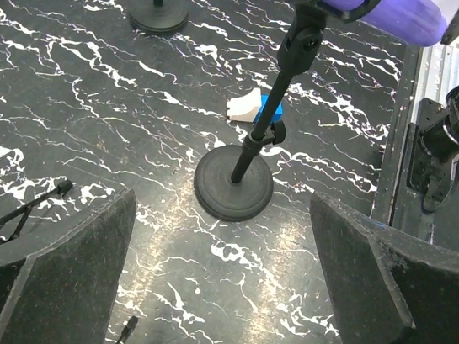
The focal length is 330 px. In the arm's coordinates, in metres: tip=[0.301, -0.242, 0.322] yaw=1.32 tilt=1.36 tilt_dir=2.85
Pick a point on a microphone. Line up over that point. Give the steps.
Microphone: pixel (405, 14)
Going straight down, the gripper lands at: (183, 281)
Offset right in the image ≈ 0.113 m
Offset up in the image ≈ 0.123 m
Image right, in the arm's axes = (cos(yaw), sin(yaw)) = (cos(1.32), sin(1.32)) = (0.248, 0.969)
Image up, in the arm's axes = (-sin(yaw), cos(yaw)) = (-0.969, 0.248)
Move = offset right × image right + offset up × image up = 0.113 × (0.248, 0.969) + 0.123 × (-0.969, 0.248) = (-0.091, 0.140) m
New position = tip + move = (0.301, -0.242) + (-0.091, 0.140) = (0.210, -0.102) m
Length of the move = √((-0.091)² + 0.140²) = 0.167 m
Lined up before moving (within 0.02 m)? 0.167 ≥ 0.02, so no
